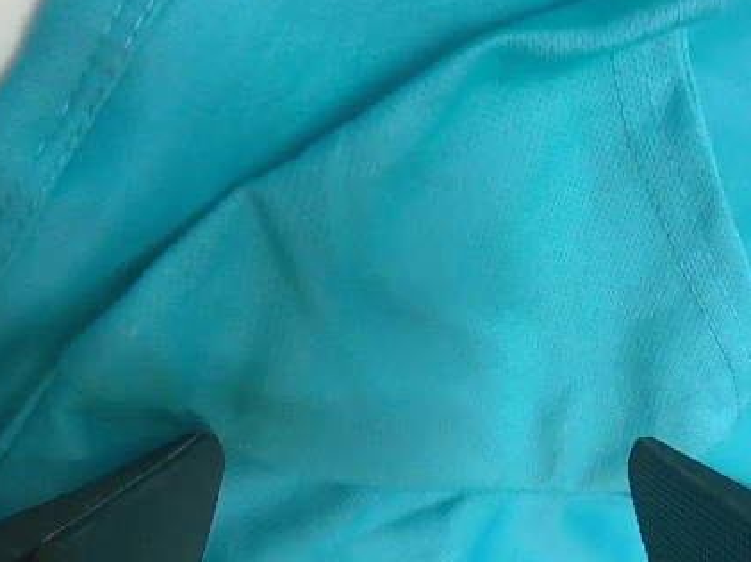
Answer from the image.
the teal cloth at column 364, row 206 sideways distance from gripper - 1.1 cm to the left
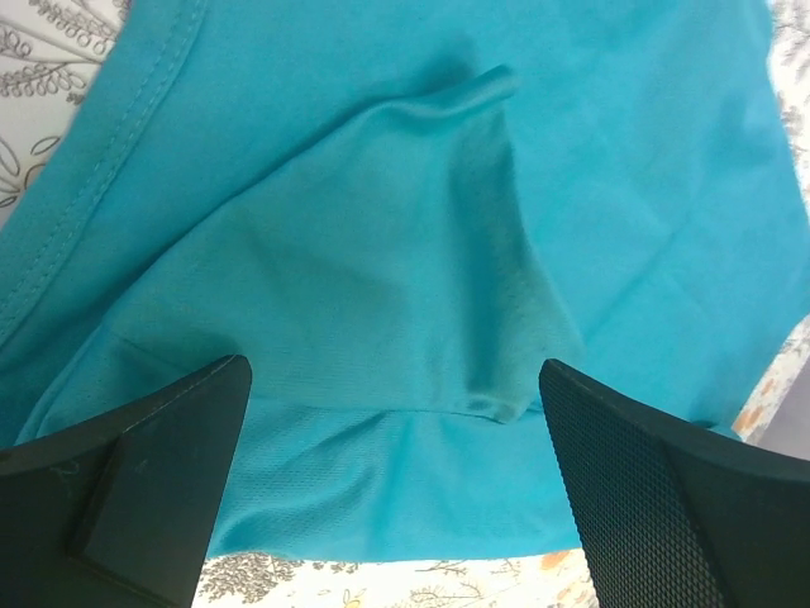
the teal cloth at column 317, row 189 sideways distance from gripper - 2.3 cm to the left
